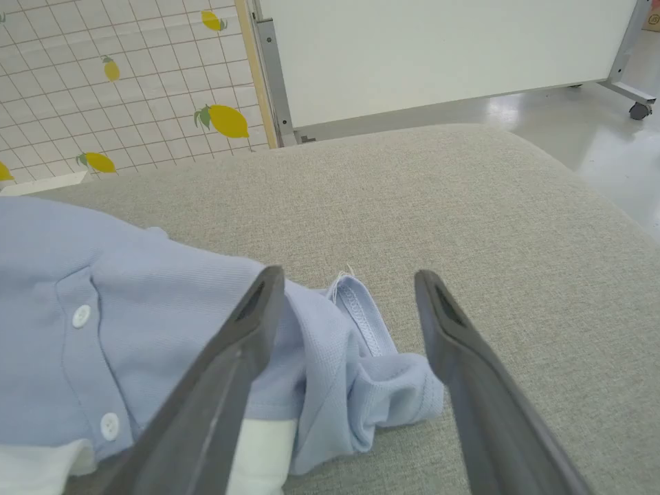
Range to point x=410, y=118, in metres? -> It's about 1.189 metres away.
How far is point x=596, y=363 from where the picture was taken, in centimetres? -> Approximately 19.0 centimetres.
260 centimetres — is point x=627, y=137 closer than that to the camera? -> yes
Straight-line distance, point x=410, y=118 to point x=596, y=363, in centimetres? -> About 113.6 centimetres, straight-line.
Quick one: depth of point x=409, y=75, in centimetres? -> It's about 103.8 centimetres away.
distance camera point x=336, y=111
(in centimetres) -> 107.5 centimetres, roughly.
